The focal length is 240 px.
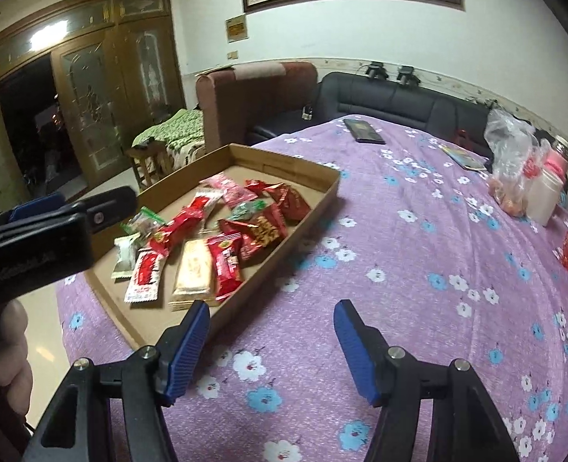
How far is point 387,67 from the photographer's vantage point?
1.295 m

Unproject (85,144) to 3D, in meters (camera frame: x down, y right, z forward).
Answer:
(-1.058, -2.307, 1.982)

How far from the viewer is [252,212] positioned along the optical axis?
284 millimetres

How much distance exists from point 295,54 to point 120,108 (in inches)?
83.52

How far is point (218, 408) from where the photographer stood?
133mm

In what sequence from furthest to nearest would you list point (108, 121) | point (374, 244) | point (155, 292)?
point (108, 121)
point (374, 244)
point (155, 292)

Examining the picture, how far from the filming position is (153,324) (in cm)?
18.1

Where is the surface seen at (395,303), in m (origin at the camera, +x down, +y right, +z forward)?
(0.066, 0.104, 0.199)

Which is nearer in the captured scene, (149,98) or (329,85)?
(329,85)

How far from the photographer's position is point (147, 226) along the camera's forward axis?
0.263 meters

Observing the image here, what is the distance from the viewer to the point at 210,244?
0.231 m

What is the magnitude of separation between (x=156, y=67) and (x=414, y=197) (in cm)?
333.0

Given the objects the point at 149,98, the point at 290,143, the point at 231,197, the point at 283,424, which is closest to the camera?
the point at 283,424

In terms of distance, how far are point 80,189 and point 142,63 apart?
5.853ft

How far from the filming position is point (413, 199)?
0.326m

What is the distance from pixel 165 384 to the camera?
0.058 m

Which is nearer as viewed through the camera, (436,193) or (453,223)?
(453,223)

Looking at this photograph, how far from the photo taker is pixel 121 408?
0.118m

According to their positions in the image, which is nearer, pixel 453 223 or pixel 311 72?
pixel 453 223

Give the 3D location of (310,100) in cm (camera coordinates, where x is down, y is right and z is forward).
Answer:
(-98.9, 21.0, 163.8)

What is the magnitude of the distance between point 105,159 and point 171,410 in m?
3.192

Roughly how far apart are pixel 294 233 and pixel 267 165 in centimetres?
18.3

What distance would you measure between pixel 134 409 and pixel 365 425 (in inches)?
5.96
